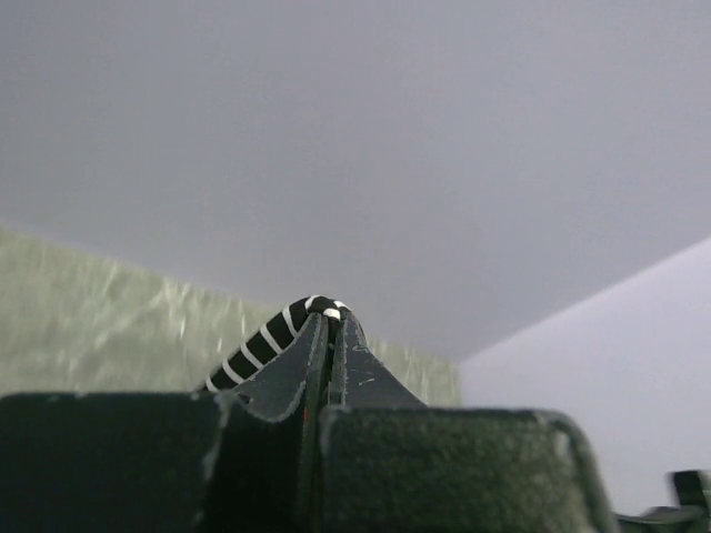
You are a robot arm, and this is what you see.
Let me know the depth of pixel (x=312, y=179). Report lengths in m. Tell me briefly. I'd estimate 0.538 m.
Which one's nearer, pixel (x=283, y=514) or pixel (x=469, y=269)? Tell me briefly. Pretty sure it's pixel (x=283, y=514).
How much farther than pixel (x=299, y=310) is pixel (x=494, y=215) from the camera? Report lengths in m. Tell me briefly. About 0.475 m.
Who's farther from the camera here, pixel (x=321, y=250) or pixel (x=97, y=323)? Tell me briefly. Pixel (x=321, y=250).
